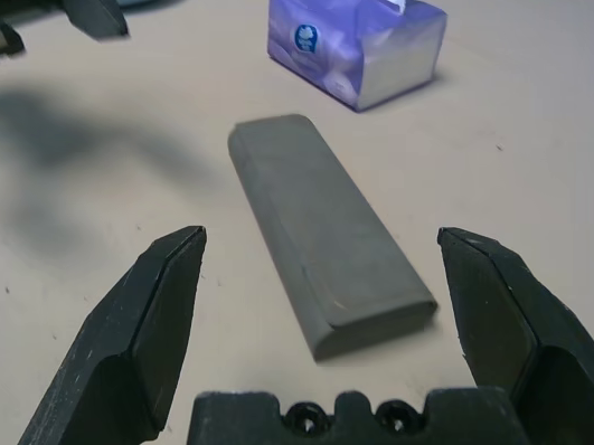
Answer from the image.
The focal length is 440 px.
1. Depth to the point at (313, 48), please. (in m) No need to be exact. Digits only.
0.34
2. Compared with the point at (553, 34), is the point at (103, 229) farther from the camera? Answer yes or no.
no
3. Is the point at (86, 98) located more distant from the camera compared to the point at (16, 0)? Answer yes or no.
yes
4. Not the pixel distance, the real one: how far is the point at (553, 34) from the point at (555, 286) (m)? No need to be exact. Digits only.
0.41
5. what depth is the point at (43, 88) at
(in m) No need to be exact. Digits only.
0.32
